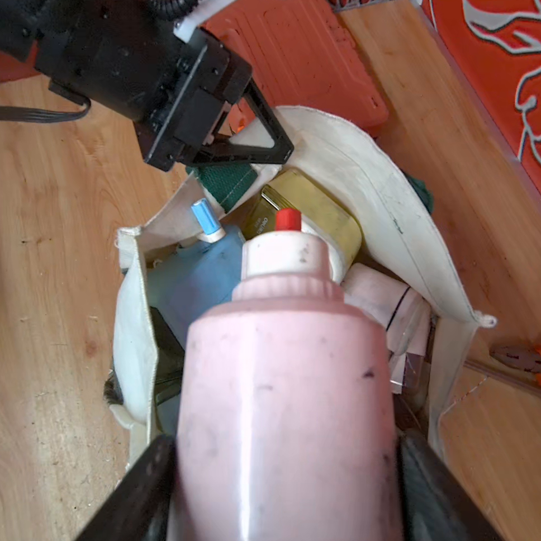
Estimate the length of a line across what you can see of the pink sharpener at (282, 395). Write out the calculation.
Physical size ≈ 4.8 cm
Edges: (181, 395), (392, 395)
Size in pixels = 392 - 181 = 211 px
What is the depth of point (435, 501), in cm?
6.6
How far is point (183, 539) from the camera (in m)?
0.071
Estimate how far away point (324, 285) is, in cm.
9.3
